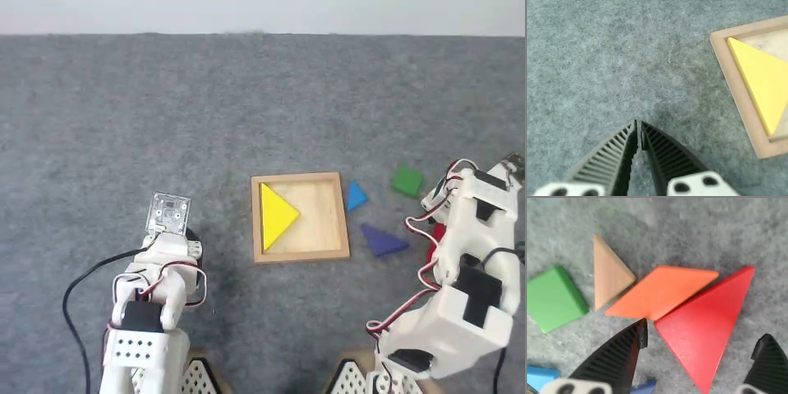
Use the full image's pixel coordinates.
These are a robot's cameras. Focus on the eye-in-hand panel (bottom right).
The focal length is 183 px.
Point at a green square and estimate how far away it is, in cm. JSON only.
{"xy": [553, 298], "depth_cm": 12.9}
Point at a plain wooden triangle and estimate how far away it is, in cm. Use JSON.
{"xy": [608, 275], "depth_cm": 12.3}
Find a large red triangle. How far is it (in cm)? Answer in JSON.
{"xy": [711, 317], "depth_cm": 12.3}
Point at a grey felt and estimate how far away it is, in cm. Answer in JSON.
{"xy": [698, 231], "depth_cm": 11.3}
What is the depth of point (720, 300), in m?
0.119
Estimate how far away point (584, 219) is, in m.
0.118
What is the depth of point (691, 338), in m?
0.130
